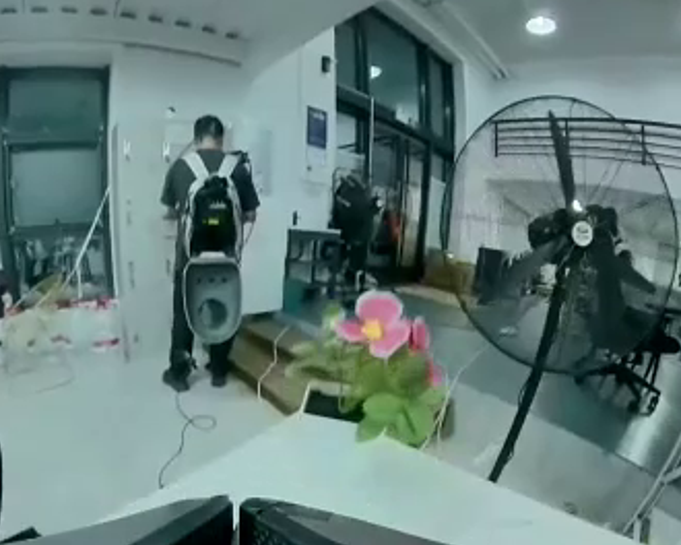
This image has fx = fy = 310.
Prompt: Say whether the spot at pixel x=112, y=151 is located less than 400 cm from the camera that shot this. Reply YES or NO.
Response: YES

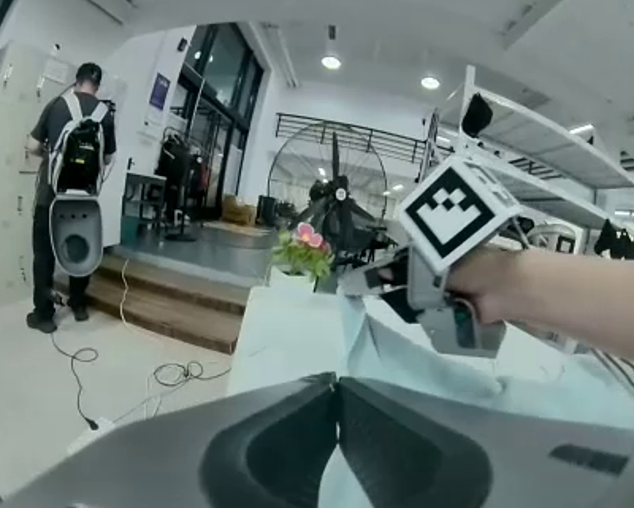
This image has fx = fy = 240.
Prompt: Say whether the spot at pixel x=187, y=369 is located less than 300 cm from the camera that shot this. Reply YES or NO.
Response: YES

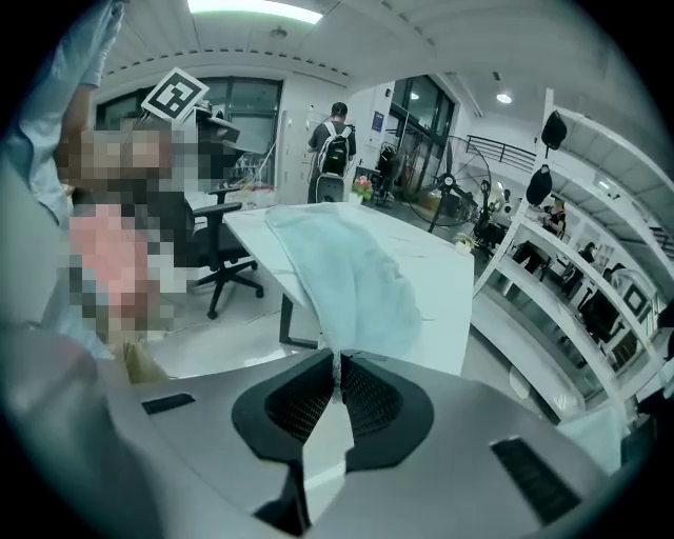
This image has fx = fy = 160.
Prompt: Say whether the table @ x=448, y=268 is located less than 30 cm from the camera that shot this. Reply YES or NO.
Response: NO

